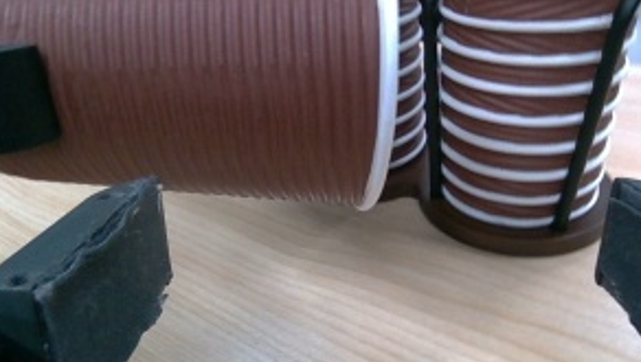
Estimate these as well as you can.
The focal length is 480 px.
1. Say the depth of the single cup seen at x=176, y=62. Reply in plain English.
From the lens, the single cup seen at x=176, y=62 is about 11.5 centimetres away.
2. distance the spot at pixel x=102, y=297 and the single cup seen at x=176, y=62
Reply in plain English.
A string stretched from the spot at pixel x=102, y=297 to the single cup seen at x=176, y=62 would measure 6.4 centimetres.
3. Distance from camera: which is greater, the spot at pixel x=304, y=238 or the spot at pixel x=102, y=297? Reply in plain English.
Of the spot at pixel x=304, y=238 and the spot at pixel x=102, y=297, the one farther from the camera is the spot at pixel x=304, y=238.
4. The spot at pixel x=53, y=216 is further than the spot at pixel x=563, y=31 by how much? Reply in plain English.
The camera's distance to the spot at pixel x=53, y=216 is greater than its distance to the spot at pixel x=563, y=31 by 13.4 centimetres.
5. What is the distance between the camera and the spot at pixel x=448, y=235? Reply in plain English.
The distance between the camera and the spot at pixel x=448, y=235 comes out to 25.1 centimetres.
